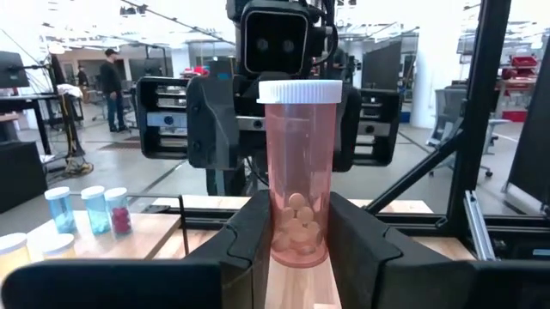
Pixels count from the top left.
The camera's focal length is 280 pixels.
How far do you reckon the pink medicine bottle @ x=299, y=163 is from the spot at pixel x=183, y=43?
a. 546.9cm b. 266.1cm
a
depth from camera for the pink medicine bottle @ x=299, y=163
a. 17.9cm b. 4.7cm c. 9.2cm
c
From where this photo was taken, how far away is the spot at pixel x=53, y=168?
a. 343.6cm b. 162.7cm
a
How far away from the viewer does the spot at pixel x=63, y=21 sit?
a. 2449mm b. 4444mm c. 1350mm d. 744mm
b
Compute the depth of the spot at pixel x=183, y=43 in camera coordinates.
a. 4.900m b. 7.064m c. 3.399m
a
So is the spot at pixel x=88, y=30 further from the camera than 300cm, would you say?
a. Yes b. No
a
